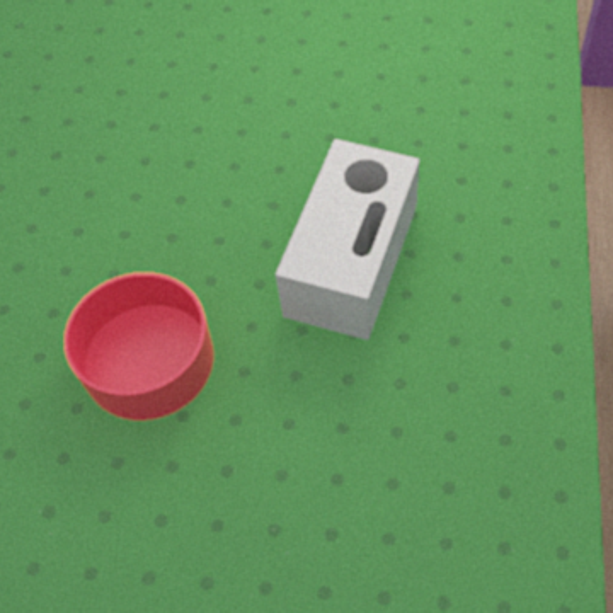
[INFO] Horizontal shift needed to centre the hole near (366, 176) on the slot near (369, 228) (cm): 6.5
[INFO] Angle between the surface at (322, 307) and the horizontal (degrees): 90
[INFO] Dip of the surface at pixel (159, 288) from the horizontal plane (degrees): 89
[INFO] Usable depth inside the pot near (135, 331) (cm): 5.5
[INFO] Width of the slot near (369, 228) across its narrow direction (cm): 2.0
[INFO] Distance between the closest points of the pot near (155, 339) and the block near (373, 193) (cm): 7.5
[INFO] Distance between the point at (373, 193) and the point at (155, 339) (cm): 26.2
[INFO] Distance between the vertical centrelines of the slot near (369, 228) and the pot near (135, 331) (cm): 24.3
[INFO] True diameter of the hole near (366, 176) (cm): 4.6
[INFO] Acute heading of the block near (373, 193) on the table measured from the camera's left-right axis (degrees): 70
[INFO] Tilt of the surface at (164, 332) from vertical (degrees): 90
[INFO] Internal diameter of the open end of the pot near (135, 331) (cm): 12.5
